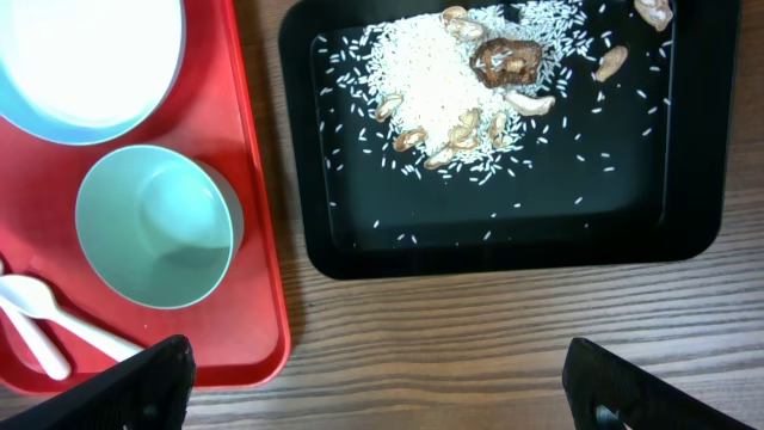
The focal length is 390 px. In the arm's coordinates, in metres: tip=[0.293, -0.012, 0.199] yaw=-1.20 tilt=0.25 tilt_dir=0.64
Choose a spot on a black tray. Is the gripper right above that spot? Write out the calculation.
Black tray: at (648, 219)
Spot straight below the gripper: (398, 209)
Offset right in the picture ≈ 0.182 m
Offset up in the picture ≈ -0.003 m
Picture right, in the arm's axes = (cos(yaw), sin(yaw)) = (cos(-1.20), sin(-1.20)) = (0.362, -0.932)
Picture up, in the arm's axes = (-sin(yaw), cos(yaw)) = (0.932, 0.362)
Move = offset right · picture right + offset up · picture up = 0.182 · (0.362, -0.932) + (-0.003) · (0.932, 0.362) = (0.063, -0.171) m
Target = tip + move = (0.293, -0.012) + (0.063, -0.171) = (0.356, -0.183) m
Length of the move = √(0.063² + (-0.171)²) = 0.182 m
Lined up (within 0.02 m)? 0.182 ≥ 0.02, so no
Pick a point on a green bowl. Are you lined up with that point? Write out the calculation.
Green bowl: at (160, 216)
Spot straight below the gripper: (398, 209)
Offset right in the picture ≈ -0.196 m
Offset up in the picture ≈ -0.010 m
Picture right, in the arm's axes = (cos(yaw), sin(yaw)) = (cos(-1.20), sin(-1.20)) = (0.362, -0.932)
Picture up, in the arm's axes = (-sin(yaw), cos(yaw)) = (0.932, 0.362)
Move = offset right · picture right + offset up · picture up = -0.196 · (0.362, -0.932) + (-0.010) · (0.932, 0.362) = (-0.080, 0.179) m
Target = tip + move = (0.293, -0.012) + (-0.080, 0.179) = (0.213, 0.167) m
Length of the move = √((-0.080)² + 0.179²) = 0.196 m
Lined up (within 0.02 m)? 0.196 ≥ 0.02, so no
